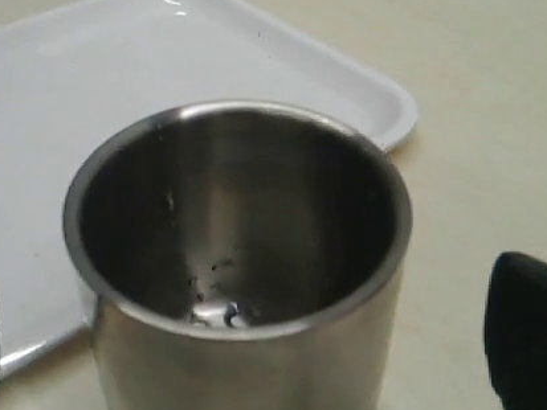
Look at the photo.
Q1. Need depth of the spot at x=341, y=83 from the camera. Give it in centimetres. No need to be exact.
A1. 32 cm

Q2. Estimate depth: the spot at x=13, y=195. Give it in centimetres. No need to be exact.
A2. 25 cm

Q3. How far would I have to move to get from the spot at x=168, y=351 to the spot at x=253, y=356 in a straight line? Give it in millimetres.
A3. 16 mm

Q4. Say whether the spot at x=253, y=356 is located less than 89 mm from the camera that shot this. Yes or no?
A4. No

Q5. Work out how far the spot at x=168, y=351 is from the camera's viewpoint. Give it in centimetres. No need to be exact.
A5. 12 cm

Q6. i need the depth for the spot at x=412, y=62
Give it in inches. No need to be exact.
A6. 13 in

